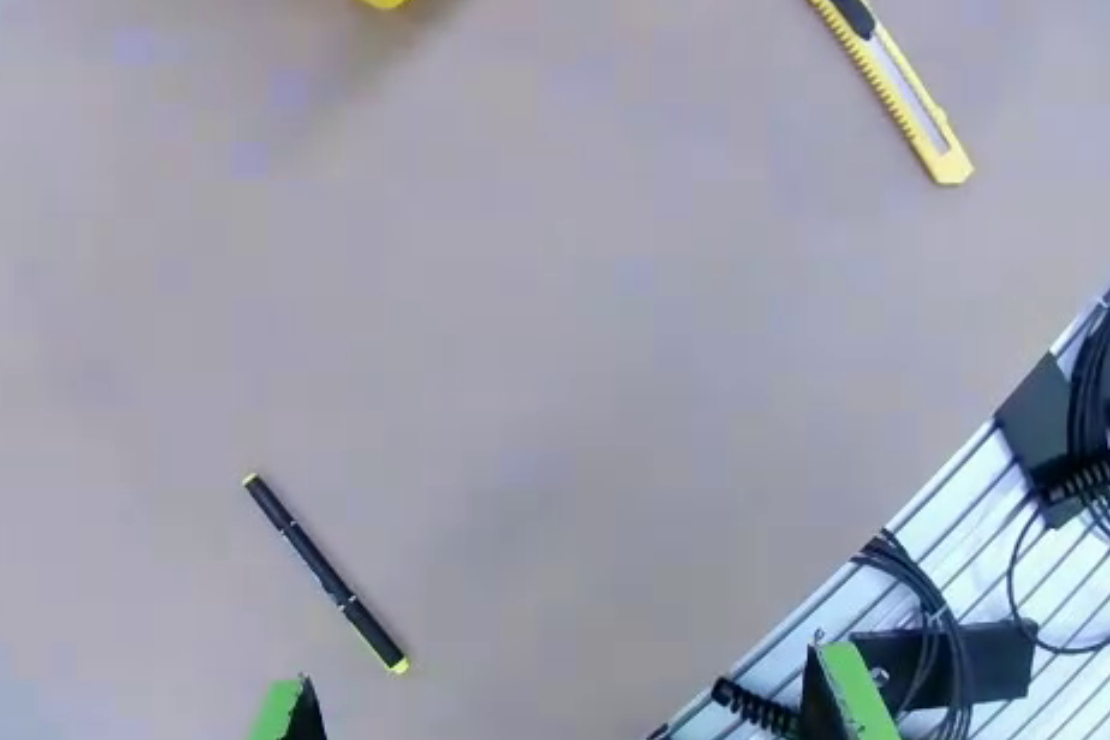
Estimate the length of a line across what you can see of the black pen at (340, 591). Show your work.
True span ≈ 13.4 cm
Opposite edges: (247, 477), (405, 671)
Apparent span = sqrt((405 - 247)^2 + (671 - 477)^2) = 250 px
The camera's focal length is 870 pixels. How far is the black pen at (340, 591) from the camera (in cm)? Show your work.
Distance from the camera = focal length * true span / apparent span = 870 * 13.4 / 250 = 46.6 cm
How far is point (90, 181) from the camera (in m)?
0.452
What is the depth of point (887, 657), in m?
0.554
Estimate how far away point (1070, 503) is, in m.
0.522
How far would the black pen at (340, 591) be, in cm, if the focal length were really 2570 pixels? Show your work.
Distance from the camera = focal length * true span / apparent span = 2570 * 13.4 / 250 = 137.8 cm
